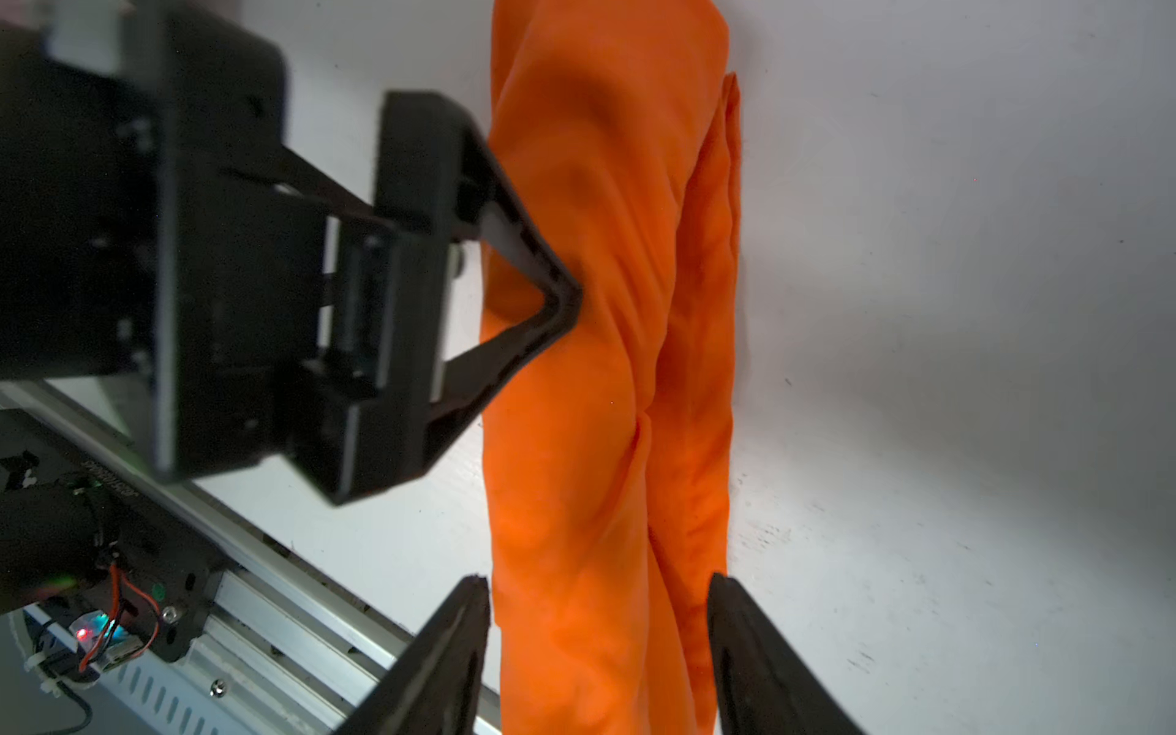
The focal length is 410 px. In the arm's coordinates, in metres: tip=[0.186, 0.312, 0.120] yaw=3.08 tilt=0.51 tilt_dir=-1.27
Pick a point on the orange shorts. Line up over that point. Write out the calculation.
Orange shorts: pixel (592, 445)
Where the gripper would land: (612, 536)
Error right in the image ~ -0.007 m
Error up in the image ~ 0.028 m
Image right, in the arm's axes = (cos(yaw), sin(yaw)) = (cos(3.08), sin(3.08)) = (-0.998, 0.062)
Image up, in the arm's axes = (-sin(yaw), cos(yaw)) = (-0.062, -0.998)
Move = error right * image right + error up * image up = -0.007 * (-0.998, 0.062) + 0.028 * (-0.062, -0.998) = (0.005, -0.028) m
Goal = tip + move = (0.186, 0.312) + (0.005, -0.028) = (0.191, 0.284) m
Length of the move = sqrt(0.005**2 + (-0.028)**2) = 0.028 m
Lined up already (within 0.02 m)? 0.028 >= 0.02, so no
